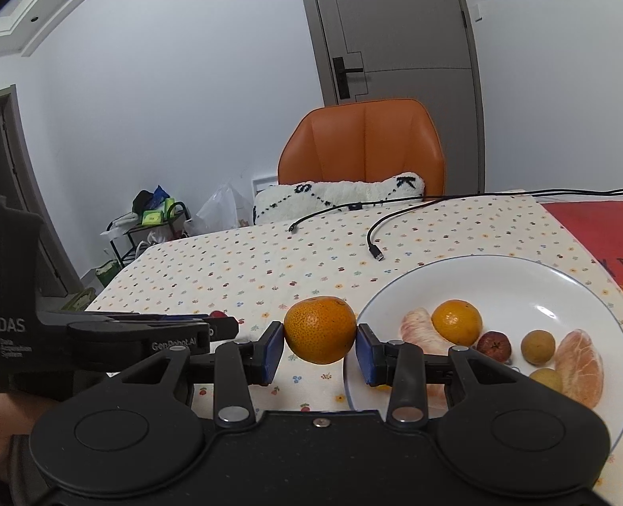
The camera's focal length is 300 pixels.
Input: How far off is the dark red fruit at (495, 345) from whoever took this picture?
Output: approximately 16.3 cm
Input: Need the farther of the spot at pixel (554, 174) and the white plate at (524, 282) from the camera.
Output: the spot at pixel (554, 174)
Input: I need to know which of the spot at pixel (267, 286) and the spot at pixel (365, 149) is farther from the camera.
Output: the spot at pixel (365, 149)
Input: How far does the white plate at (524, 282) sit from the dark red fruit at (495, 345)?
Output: approximately 7.9 cm
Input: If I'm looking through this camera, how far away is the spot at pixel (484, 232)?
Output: approximately 33.1 cm
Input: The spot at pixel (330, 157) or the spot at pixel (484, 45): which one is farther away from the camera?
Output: the spot at pixel (484, 45)
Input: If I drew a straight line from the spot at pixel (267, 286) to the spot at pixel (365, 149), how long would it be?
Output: approximately 60.6 cm
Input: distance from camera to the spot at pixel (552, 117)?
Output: approximately 73.3 cm
